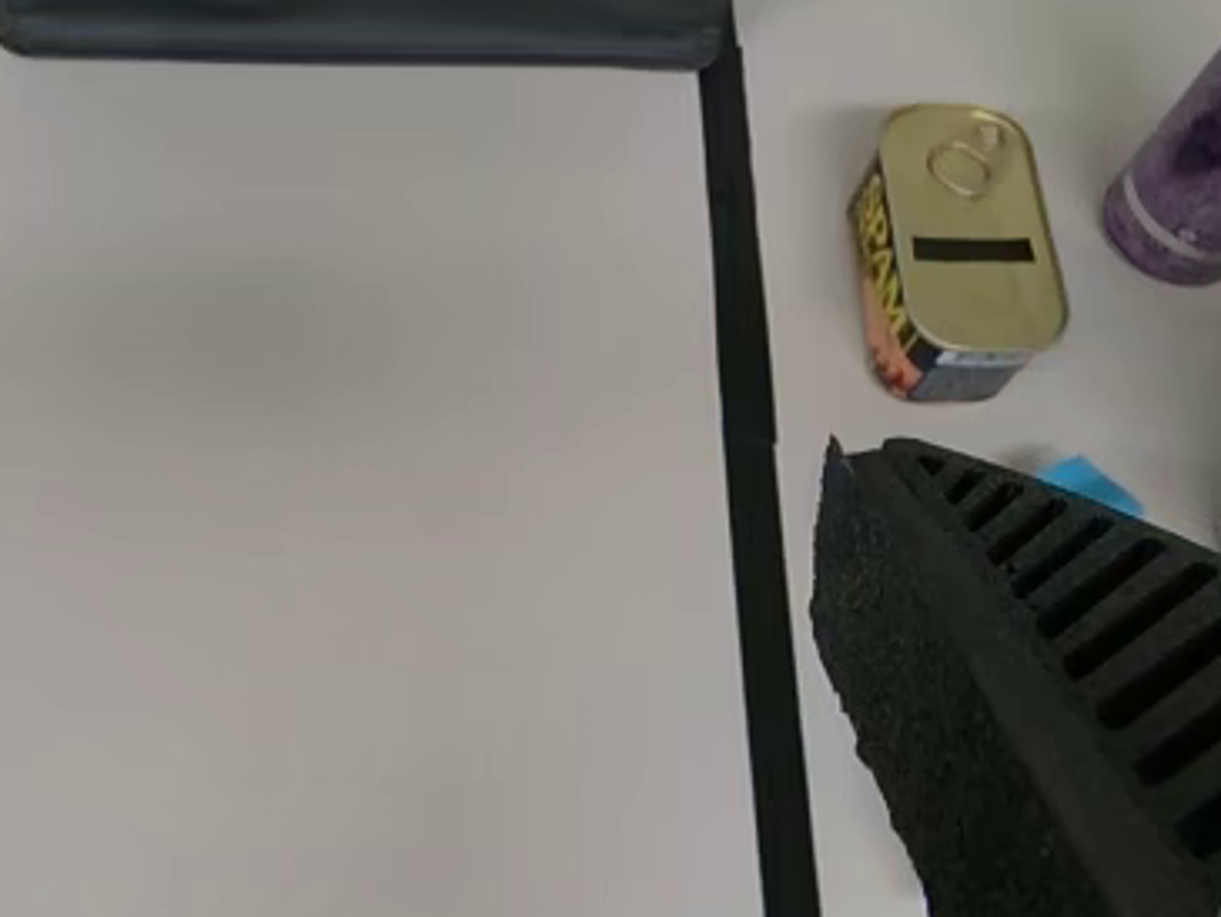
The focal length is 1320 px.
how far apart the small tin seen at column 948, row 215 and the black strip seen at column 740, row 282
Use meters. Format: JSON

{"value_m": 0.079}

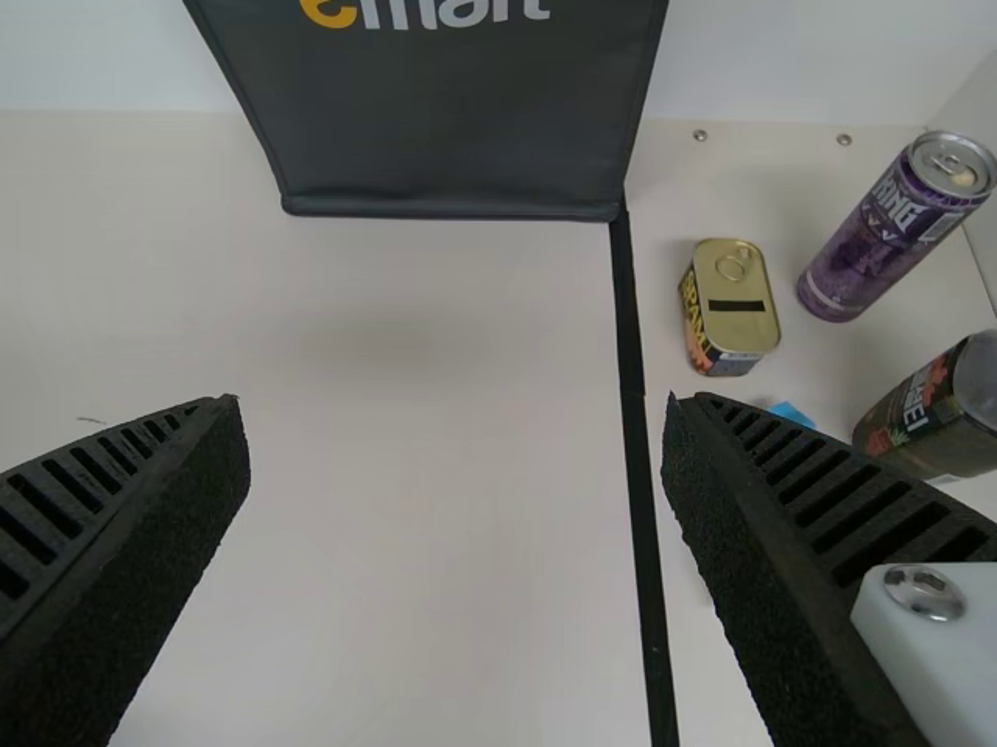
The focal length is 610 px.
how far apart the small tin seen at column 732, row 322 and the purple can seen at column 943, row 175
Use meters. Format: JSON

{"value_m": 0.154}

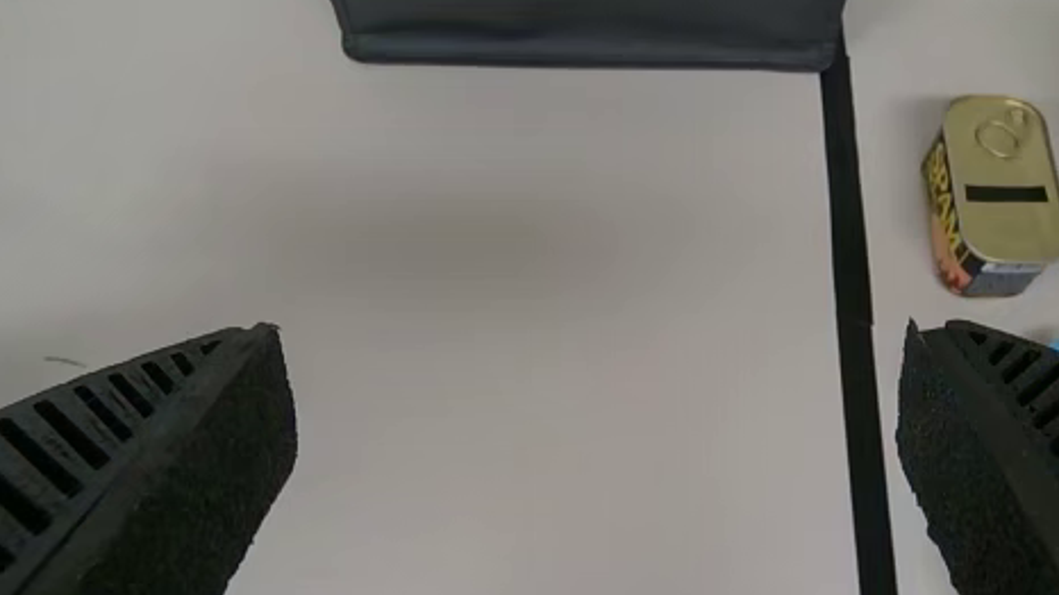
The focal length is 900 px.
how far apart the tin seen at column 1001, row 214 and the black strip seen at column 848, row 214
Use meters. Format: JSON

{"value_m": 0.085}

